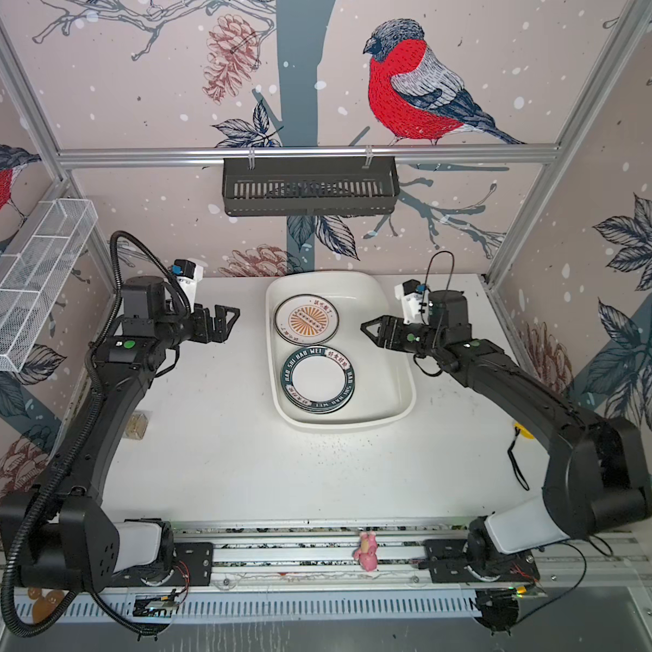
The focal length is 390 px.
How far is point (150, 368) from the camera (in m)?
0.576
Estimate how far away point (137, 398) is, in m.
0.546
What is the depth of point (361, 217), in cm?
111.8
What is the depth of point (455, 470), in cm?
84.4
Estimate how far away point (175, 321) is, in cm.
67.1
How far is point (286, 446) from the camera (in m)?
0.897
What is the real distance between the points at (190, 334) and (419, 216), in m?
0.756
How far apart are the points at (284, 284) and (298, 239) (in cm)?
16.3
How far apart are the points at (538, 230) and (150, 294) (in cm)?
103.3
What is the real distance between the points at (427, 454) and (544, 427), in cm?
42.8
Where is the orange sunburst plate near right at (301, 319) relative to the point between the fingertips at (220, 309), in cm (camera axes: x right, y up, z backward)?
17.7, -2.3, -31.5
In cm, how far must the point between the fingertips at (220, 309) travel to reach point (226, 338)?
9.4
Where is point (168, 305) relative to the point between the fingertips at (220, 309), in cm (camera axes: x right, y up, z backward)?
-8.6, 0.7, 6.9
